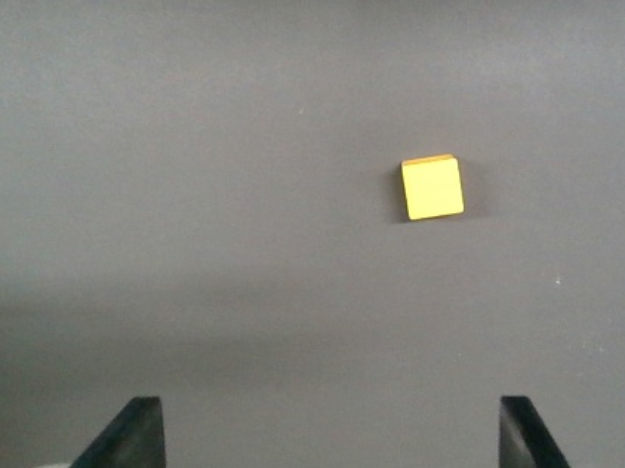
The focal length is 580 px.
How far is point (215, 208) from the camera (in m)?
0.587
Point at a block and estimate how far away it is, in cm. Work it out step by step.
Pixel: (431, 188)
Endpoints: (428, 155), (437, 219)
Size in pixels = √((437 - 428)² + (219 - 155)²) = 65 px
Actual size ≈ 5.9 cm
Distance from the camera = focal length · actual size / size in pixels = 580 · 5.9 / 65 = 52.6 cm
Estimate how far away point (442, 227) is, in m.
0.577
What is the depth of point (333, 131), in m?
0.567
